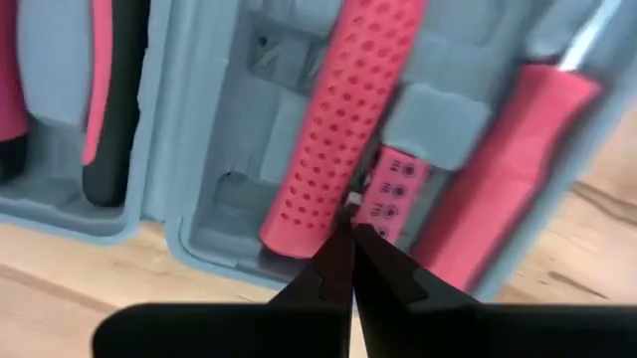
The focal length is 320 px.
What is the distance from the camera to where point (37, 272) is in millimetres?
144

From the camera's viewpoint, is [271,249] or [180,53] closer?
[180,53]

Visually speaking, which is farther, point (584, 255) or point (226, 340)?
point (584, 255)

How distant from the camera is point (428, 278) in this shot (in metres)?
0.068

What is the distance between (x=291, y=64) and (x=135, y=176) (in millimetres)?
59

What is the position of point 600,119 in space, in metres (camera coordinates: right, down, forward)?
(0.084, -0.018, 0.095)

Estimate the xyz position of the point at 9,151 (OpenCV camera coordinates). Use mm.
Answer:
(-99, -9, 103)

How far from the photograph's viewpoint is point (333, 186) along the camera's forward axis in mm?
106

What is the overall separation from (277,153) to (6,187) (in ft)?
0.297

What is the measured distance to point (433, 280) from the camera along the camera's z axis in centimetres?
6.7

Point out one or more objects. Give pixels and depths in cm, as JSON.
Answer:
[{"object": "pink-handled screwdriver", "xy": [508, 169], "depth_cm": 10.4}, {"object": "pink dotted handle", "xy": [333, 129], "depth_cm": 10.0}, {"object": "pink bit holder", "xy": [393, 194], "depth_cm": 10.8}]

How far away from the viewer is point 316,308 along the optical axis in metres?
0.035

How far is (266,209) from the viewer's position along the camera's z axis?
119mm

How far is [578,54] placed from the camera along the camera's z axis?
3.69 inches

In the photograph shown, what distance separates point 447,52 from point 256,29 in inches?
2.35

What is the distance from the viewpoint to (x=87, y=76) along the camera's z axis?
9.3 centimetres

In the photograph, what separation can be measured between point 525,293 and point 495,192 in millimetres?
76
